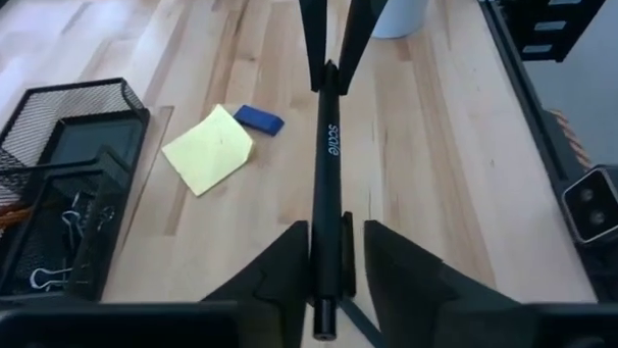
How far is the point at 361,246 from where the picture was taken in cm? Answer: 26.2 cm
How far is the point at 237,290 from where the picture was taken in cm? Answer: 6.2 cm
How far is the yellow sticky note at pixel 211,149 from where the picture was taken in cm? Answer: 32.7 cm
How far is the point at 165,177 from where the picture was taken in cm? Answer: 31.6 cm
